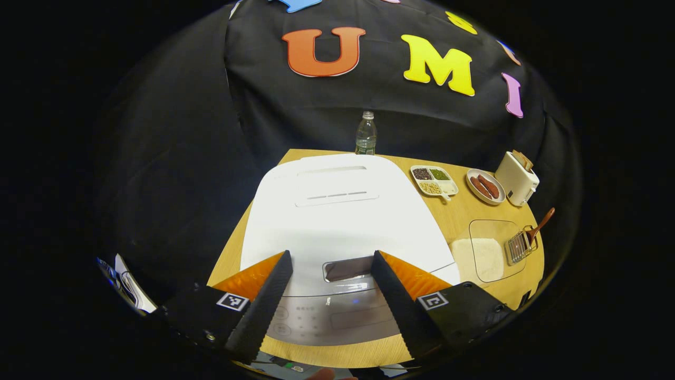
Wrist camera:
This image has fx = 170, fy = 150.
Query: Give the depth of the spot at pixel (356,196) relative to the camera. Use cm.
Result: 19.4 centimetres.
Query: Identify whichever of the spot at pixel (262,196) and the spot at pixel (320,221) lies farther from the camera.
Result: The spot at pixel (262,196).
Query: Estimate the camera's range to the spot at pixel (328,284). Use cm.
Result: 12.2 centimetres.
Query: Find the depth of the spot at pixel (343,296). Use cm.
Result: 11.3 centimetres.
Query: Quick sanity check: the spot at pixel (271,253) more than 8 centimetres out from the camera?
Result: Yes.
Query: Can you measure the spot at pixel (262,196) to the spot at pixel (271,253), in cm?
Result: 8.6 centimetres.
